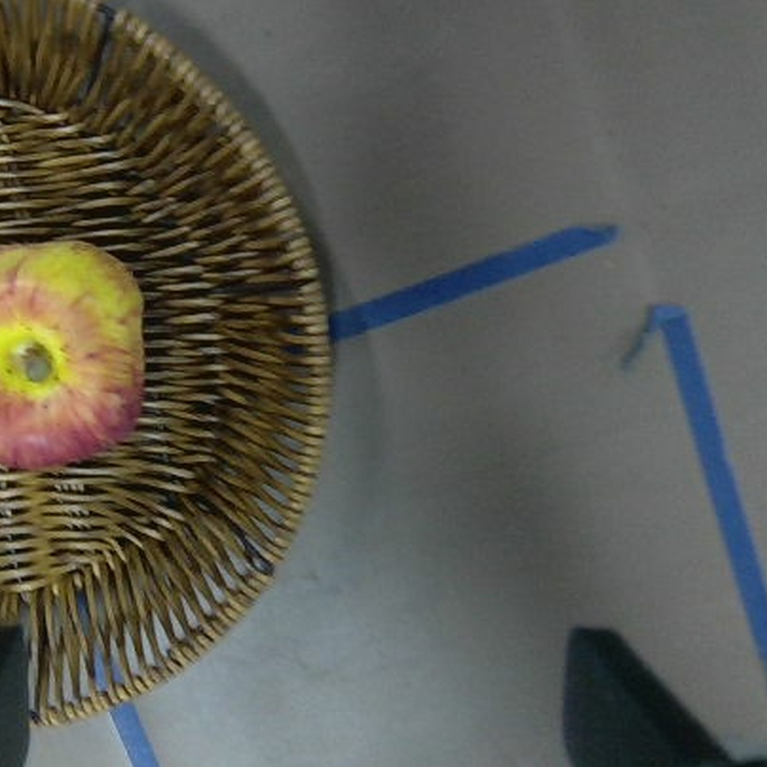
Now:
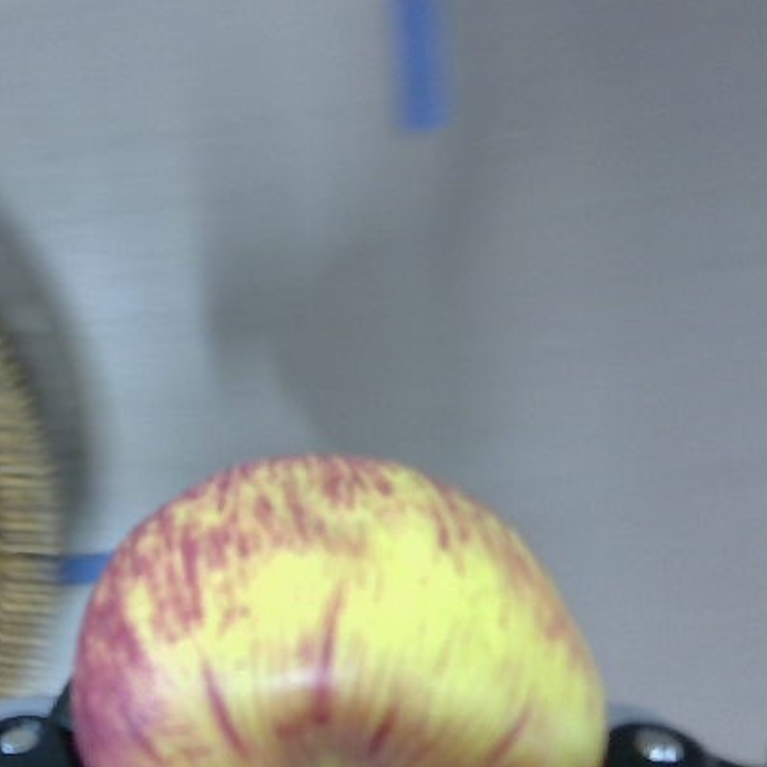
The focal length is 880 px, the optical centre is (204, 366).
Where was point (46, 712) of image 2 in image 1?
on the gripper
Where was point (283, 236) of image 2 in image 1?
out of view
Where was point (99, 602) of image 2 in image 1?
moved
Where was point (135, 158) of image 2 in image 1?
out of view
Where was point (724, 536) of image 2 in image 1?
out of view
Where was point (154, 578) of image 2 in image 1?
moved
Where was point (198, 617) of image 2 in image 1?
moved
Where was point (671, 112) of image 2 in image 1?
out of view
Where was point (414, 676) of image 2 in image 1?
moved
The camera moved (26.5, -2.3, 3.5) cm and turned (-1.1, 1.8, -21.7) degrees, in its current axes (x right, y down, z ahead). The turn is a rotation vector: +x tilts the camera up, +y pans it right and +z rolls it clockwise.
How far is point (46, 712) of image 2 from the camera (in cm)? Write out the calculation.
Same point in image 1: it moves with the camera, so can't triangulate
Estimated depth ≈ 12.1 cm
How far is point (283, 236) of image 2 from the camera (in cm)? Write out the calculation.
Same point in image 1: out of view, so can't triangulate
Estimated depth ≈ 24.8 cm
